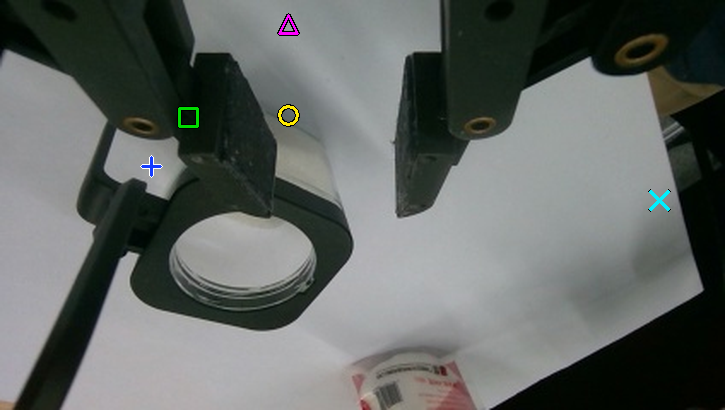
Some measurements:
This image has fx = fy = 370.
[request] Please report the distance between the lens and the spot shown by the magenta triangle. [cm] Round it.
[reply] 17 cm
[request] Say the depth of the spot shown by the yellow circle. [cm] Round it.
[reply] 20 cm
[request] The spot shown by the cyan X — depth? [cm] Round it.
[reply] 33 cm
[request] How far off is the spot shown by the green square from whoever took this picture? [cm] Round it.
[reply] 8 cm
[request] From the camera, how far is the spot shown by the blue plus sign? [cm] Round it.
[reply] 20 cm
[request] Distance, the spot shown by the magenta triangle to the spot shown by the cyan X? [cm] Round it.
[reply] 34 cm
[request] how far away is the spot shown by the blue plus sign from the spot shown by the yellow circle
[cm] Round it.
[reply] 8 cm
